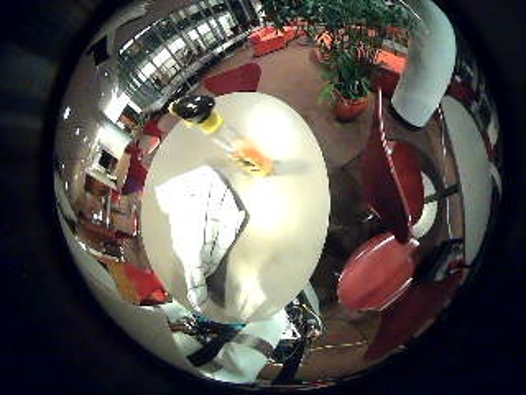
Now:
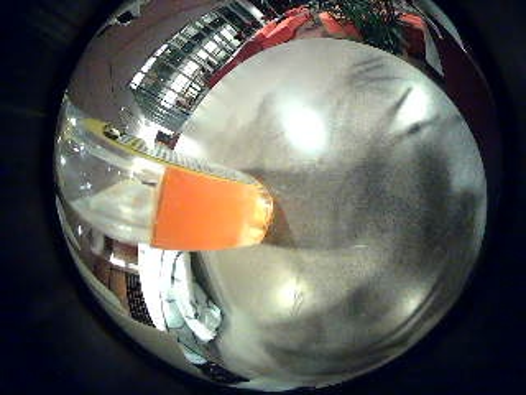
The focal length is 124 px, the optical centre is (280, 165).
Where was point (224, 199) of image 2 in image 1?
[268, 162]
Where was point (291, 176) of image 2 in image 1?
[277, 161]
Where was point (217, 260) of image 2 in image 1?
[248, 188]
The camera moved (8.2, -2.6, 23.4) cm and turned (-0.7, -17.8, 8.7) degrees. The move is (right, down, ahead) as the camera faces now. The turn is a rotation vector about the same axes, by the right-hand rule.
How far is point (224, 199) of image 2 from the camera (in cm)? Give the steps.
In image 1: (268, 162)
Lens distortion: small
Without the rotation = (268, 162) rotated by (0.7, 17.8, -8.7) degrees = (306, 159)
Disparity in x = 306 - 224 = 82 px
Pixels from centre = 306 - 280 = 26 px
Depth = (focal length * move right - pixels from centre * move ahead) / disparity = (124 * 8.2 - 26 * 23.4) / 82 = (1016.8 - 608.4) / 82 = 408.4 / 82 = 5.0 cm
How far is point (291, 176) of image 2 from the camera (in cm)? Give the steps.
In image 1: (277, 161)
Lens distortion: small
Without the rotation = (277, 161) rotated by (0.7, 17.8, -8.7) degrees = (316, 157)
Disparity in x = 316 - 291 = 25 px
Pixels from centre = 316 - 280 = 36 px
Depth = (focal length * move right - pixels from centre * move ahead) / disparity = (124 * 8.2 - 36 * 23.4) / 25 = (1016.8 - 842.4) / 25 = 174.4 / 25 = 7.0 cm
